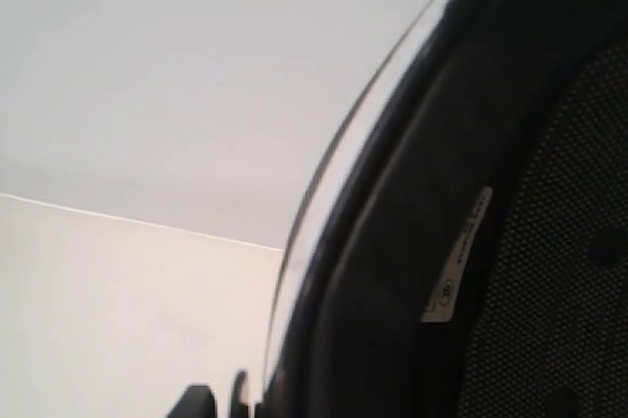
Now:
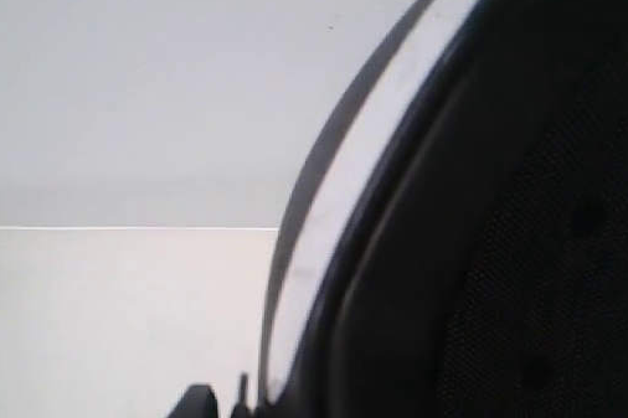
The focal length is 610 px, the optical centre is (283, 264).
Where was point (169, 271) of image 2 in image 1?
[177, 274]
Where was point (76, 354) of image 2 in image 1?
[71, 342]
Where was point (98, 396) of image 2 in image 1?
[86, 391]
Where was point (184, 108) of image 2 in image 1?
[213, 124]
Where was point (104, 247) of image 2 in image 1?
[116, 237]
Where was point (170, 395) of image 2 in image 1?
[158, 405]
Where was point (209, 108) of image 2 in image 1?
[239, 129]
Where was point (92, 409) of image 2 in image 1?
[78, 404]
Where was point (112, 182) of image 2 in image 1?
[131, 178]
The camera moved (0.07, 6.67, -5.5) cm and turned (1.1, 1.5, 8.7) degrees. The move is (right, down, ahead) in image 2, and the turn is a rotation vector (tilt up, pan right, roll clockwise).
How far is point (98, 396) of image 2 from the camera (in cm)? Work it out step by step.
In image 1: (86, 391)
Lens distortion: small
Corrected for the turn = (86, 391) rotated by (-1.1, -1.5, -8.7) degrees = (90, 434)
Shift in y = 434 − 396 = 38 px
Pixels from centre = 434 − 264 = 170 px
Depth = (focal length × move down − pixels from centre × move ahead) ÷ shift = (610 × 6.67 − 170 × (-5.5)) ÷ 38 = (4068.7 − (-935)) ÷ 38 = 5003.7 ÷ 38 = 131.7 cm
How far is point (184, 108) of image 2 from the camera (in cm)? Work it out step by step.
In image 1: (213, 124)
Lens distortion: small
Corrected for the turn = (213, 124) rotated by (-1.1, -1.5, -8.7) degrees = (178, 149)
Shift in y = 149 − 108 = 41 px
Pixels from centre = 149 − 264 = -115 px
Depth = (focal length × move down − pixels from centre × move ahead) ÷ shift = (610 × 6.67 − (-115) × (-5.5)) ÷ 41 = (4068.7 − 632.5) ÷ 41 = 3436.2 ÷ 41 = 83.8 cm
